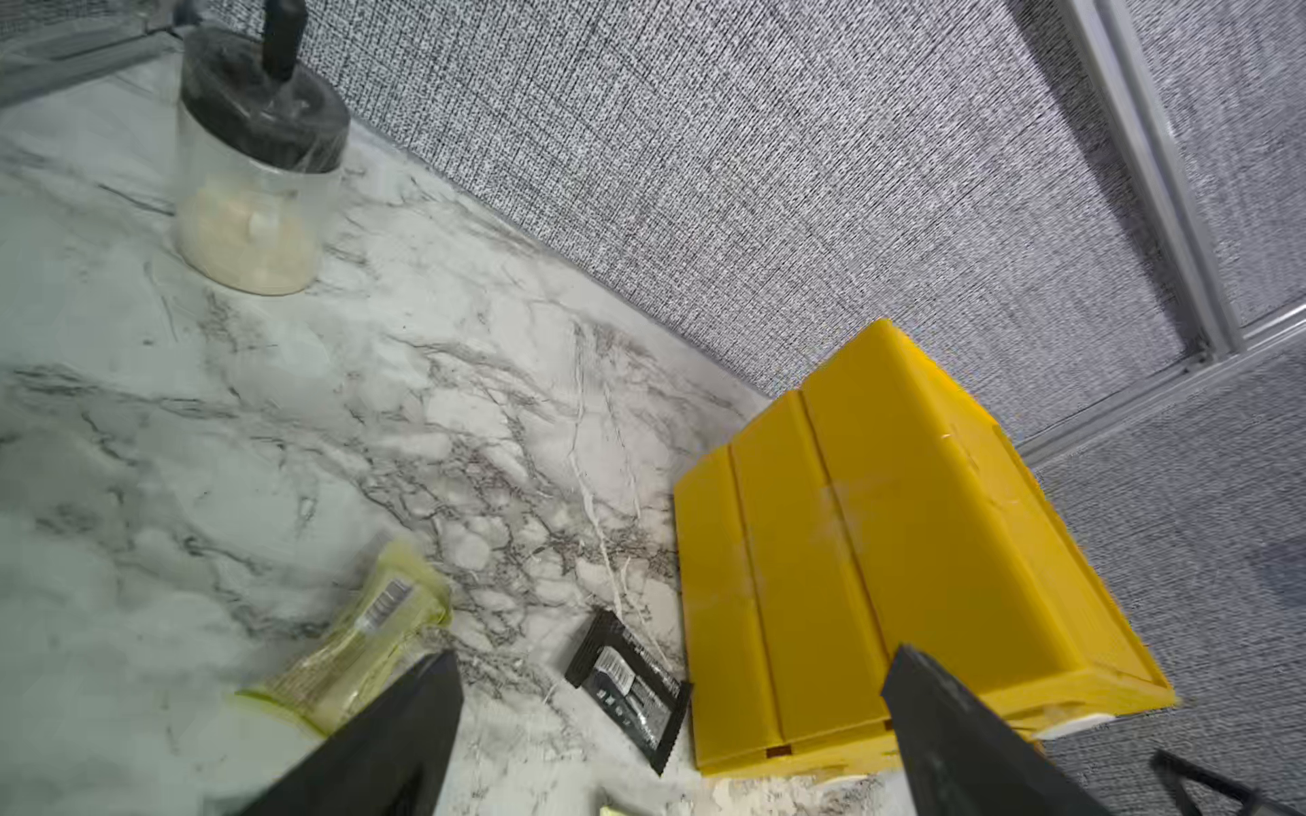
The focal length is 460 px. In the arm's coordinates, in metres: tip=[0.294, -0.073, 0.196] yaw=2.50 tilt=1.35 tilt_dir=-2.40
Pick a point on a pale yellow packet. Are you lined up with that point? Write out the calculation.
Pale yellow packet: pixel (337, 678)
Where the gripper would land if lowered straight down: (392, 805)
Gap right in the picture ≈ -0.042 m
Gap up in the picture ≈ 0.034 m
Picture right, in the arm's axes = (cos(yaw), sin(yaw)) = (cos(2.50), sin(2.50)) = (-0.801, 0.598)
Picture up, in the arm's axes = (-sin(yaw), cos(yaw)) = (-0.598, -0.801)
Move = gap right × picture right + gap up × picture up = -0.042 × (-0.801, 0.598) + 0.034 × (-0.598, -0.801) = (0.013, -0.052) m
Goal = tip + move = (0.294, -0.073) + (0.013, -0.052) = (0.307, -0.125) m
Length of the move = √(0.013² + (-0.052)²) = 0.054 m
Lined up (within 0.02 m)? 0.054 ≥ 0.02, so no
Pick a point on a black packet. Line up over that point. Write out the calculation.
Black packet: pixel (632, 687)
Where the gripper would land if lowered straight down: (392, 805)
Gap right in the picture ≈ 0.107 m
Gap up in the picture ≈ 0.059 m
Picture right, in the arm's axes = (cos(yaw), sin(yaw)) = (cos(2.50), sin(2.50)) = (-0.801, 0.598)
Picture up, in the arm's axes = (-sin(yaw), cos(yaw)) = (-0.598, -0.801)
Move = gap right × picture right + gap up × picture up = 0.107 × (-0.801, 0.598) + 0.059 × (-0.598, -0.801) = (-0.121, 0.017) m
Goal = tip + move = (0.294, -0.073) + (-0.121, 0.017) = (0.173, -0.056) m
Length of the move = √((-0.121)² + 0.017²) = 0.122 m
Lined up before the move (within 0.02 m)? 0.122 ≥ 0.02, so no
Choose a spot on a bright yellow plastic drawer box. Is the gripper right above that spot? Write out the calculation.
Bright yellow plastic drawer box: pixel (868, 525)
Where the gripper would land if lowered straight down: (392, 805)
Gap right in the picture ≈ 0.157 m
Gap up in the picture ≈ 0.109 m
Picture right, in the arm's axes = (cos(yaw), sin(yaw)) = (cos(2.50), sin(2.50)) = (-0.801, 0.598)
Picture up, in the arm's axes = (-sin(yaw), cos(yaw)) = (-0.598, -0.801)
Move = gap right × picture right + gap up × picture up = 0.157 × (-0.801, 0.598) + 0.109 × (-0.598, -0.801) = (-0.191, 0.007) m
Goal = tip + move = (0.294, -0.073) + (-0.191, 0.007) = (0.103, -0.066) m
Length of the move = √((-0.191)² + 0.007²) = 0.191 m
Lined up (within 0.02 m)? 0.191 ≥ 0.02, so no
